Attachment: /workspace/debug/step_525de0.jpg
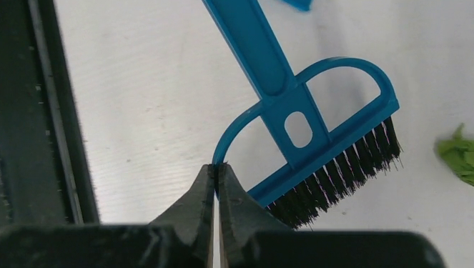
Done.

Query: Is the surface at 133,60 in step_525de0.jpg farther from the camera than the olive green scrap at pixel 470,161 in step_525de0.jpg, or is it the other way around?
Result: the surface at 133,60 in step_525de0.jpg
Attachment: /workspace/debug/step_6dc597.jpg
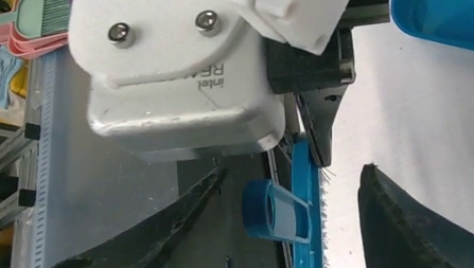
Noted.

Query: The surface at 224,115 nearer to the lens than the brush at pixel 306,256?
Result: yes
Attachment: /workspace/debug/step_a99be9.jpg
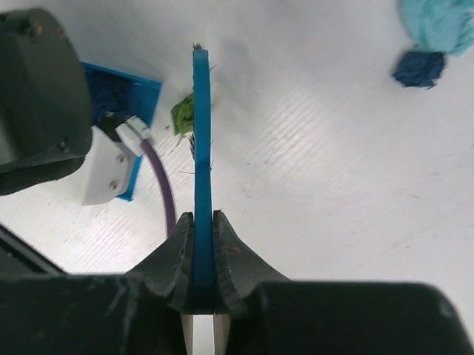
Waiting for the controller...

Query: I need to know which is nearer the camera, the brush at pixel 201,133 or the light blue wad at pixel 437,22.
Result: the brush
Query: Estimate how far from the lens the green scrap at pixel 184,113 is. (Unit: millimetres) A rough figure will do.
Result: approx. 285 millimeters
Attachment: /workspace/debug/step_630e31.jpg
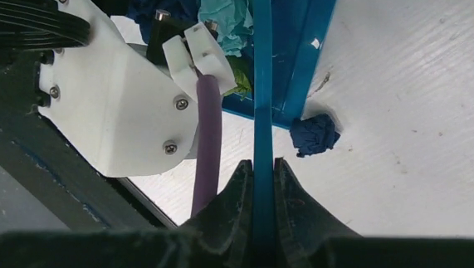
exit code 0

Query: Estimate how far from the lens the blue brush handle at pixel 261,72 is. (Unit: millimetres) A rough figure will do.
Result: approx. 120 millimeters
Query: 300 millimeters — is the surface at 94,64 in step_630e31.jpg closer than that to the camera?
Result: yes
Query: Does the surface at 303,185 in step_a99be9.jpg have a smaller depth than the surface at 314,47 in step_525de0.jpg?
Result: no
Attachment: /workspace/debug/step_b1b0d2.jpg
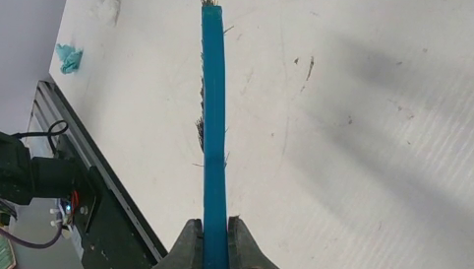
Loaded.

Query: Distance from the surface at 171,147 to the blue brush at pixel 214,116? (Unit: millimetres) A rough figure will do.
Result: approx. 340 millimeters
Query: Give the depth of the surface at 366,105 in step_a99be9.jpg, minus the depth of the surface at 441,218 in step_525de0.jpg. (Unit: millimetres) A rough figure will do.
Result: 52 millimeters
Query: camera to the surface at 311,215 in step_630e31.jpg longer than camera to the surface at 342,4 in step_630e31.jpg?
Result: no
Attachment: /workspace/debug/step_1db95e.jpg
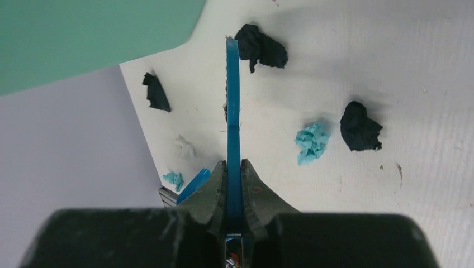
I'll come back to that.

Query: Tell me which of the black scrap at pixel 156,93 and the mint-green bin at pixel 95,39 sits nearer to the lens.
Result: the mint-green bin
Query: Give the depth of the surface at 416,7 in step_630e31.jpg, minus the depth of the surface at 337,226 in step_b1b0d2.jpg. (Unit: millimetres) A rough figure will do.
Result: -90 millimeters
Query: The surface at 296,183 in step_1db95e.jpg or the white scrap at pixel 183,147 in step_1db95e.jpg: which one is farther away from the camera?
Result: the white scrap at pixel 183,147 in step_1db95e.jpg
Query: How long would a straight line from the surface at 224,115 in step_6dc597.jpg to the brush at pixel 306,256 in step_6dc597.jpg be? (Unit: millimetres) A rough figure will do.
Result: approx. 139 millimeters
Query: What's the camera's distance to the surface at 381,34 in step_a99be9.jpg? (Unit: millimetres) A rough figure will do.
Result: approx. 268 millimeters
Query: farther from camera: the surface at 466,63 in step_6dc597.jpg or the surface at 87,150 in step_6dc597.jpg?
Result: the surface at 87,150 in step_6dc597.jpg
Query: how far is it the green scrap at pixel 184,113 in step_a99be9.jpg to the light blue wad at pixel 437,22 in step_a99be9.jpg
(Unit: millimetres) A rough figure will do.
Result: approx. 205 millimeters
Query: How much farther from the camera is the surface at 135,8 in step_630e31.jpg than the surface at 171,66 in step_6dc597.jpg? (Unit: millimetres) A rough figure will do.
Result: 111 millimeters
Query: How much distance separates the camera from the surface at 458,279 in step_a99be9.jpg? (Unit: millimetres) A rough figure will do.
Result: approx. 351 millimeters
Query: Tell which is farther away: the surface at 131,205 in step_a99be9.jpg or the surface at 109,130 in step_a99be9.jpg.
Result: the surface at 131,205 in step_a99be9.jpg
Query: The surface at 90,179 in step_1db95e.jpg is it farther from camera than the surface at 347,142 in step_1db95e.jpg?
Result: yes
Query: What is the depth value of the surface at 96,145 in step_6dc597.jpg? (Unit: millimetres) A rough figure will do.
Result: approx. 704 millimeters
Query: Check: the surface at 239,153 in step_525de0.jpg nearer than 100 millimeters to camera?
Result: no
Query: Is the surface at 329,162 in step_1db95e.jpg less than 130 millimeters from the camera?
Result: no
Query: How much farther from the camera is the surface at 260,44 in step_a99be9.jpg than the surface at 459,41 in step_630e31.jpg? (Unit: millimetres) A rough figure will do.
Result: 76 millimeters
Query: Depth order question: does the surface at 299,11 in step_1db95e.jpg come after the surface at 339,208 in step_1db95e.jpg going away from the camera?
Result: no
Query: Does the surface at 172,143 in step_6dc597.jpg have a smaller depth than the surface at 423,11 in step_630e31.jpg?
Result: yes
